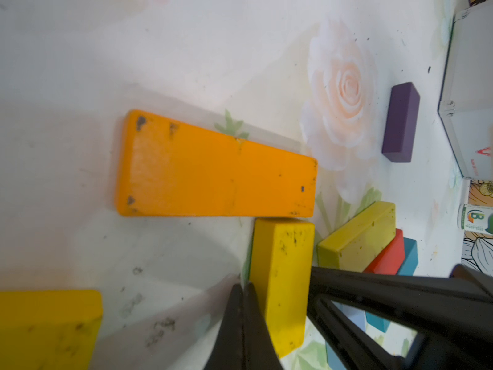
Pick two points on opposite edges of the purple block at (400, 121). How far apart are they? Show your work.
Real span ≈ 2.8 cm
Edge pixels: (386, 120), (416, 124)
Span in the image = √((416 - 386)² + (124 - 120)²) = 30 px
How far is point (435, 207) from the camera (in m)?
0.31
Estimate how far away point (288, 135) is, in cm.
11.2
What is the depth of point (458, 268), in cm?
12.8
